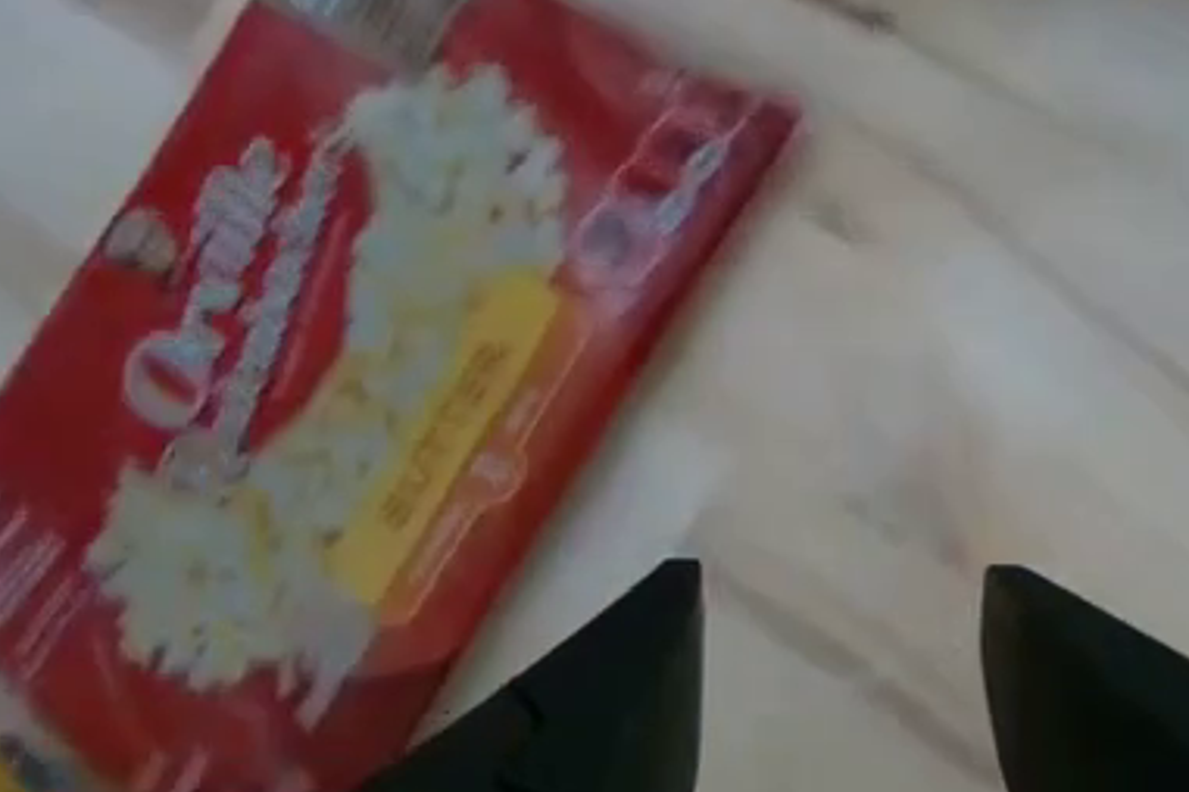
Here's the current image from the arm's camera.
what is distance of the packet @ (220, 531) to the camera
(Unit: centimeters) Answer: 17.9cm, roughly.
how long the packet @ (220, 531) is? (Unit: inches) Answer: It's about 6.2in long.
